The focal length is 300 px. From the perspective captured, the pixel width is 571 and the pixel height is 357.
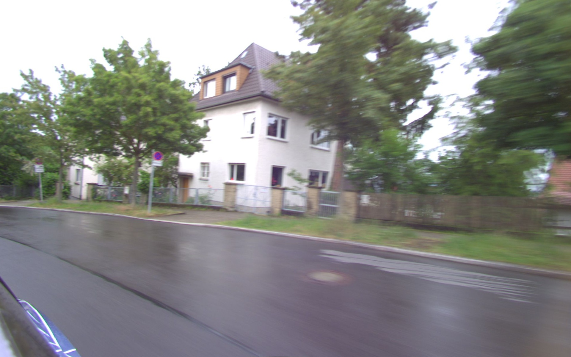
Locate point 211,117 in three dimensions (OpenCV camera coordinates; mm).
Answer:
(-4862, -4048, 20703)

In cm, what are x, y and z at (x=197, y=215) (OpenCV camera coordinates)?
(-430, 189, 1520)

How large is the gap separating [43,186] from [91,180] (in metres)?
3.30

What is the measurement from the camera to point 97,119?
12464mm

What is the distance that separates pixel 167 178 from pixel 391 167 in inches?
789

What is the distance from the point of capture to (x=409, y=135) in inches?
450

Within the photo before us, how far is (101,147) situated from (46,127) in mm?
3430

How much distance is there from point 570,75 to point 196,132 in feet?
45.3

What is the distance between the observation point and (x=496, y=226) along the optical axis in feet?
29.9

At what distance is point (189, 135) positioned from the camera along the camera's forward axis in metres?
15.2

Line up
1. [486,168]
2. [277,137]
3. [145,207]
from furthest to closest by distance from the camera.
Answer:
[277,137] > [145,207] > [486,168]

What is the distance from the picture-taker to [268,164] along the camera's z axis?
17899 millimetres

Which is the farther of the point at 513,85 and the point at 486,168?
the point at 486,168

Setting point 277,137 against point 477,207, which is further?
point 277,137

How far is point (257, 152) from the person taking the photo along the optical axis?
17247mm

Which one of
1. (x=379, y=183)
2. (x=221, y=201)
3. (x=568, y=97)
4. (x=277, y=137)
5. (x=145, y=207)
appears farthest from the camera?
(x=277, y=137)

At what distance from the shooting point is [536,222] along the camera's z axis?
849 cm

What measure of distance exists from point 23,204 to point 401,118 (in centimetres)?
2540

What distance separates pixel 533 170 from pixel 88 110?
1729 cm

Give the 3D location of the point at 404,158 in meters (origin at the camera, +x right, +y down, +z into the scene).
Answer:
(4.76, -0.72, 11.42)

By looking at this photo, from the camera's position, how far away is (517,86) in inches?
206

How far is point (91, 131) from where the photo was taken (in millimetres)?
13984
